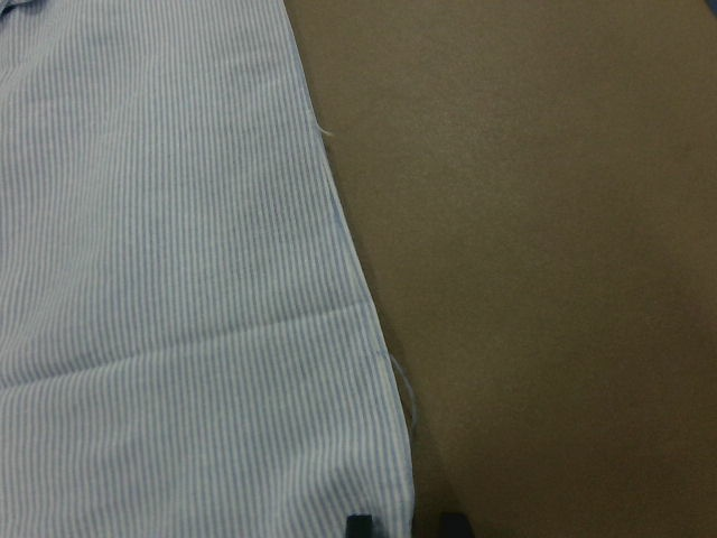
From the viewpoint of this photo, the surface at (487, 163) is 20 centimeters away.
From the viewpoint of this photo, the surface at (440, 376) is 17 centimeters away.
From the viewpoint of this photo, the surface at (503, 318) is 17 centimeters away.
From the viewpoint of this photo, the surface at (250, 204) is 21 centimeters away.
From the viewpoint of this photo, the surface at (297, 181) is 21 centimeters away.
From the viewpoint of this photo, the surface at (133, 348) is 19 centimeters away.
